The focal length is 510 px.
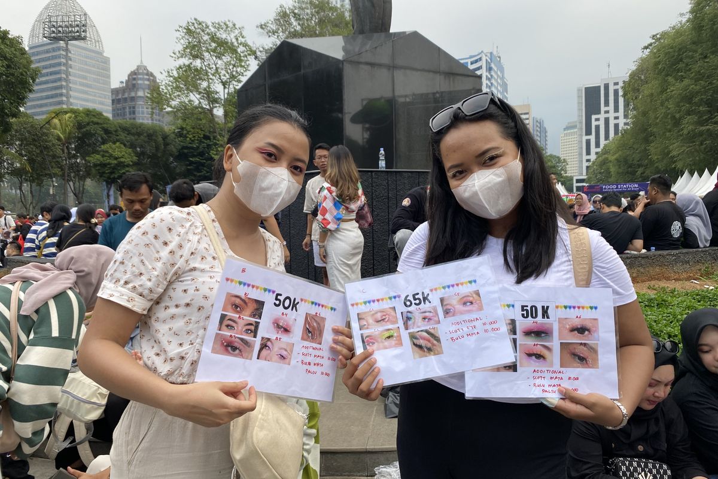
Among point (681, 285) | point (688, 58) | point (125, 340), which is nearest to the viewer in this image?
point (125, 340)

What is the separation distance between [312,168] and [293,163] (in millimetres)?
6458

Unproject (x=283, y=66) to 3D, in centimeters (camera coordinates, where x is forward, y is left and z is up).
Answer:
(884, 132, 301)

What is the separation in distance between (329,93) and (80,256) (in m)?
5.98

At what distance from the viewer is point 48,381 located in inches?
80.9

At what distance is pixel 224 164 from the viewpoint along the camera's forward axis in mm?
1614

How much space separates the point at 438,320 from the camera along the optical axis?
1422 mm

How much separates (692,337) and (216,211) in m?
2.75

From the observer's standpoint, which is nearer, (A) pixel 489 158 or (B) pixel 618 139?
(A) pixel 489 158

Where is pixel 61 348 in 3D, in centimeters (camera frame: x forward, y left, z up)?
(208, 122, -45)

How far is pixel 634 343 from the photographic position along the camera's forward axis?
1488mm

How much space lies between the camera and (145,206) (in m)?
4.74

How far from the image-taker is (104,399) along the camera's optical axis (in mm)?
2799

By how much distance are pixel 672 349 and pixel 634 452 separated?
2.00ft

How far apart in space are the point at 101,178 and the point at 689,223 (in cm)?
4595

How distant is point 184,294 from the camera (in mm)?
1384

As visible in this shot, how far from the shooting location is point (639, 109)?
38188mm

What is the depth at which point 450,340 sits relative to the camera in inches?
55.3

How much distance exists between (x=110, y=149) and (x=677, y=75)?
4352cm

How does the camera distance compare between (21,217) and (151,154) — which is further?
(151,154)

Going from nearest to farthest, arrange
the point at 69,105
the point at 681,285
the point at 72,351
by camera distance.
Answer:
the point at 72,351, the point at 681,285, the point at 69,105

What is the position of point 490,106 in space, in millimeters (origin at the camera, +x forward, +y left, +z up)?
(1532, -397, 402)
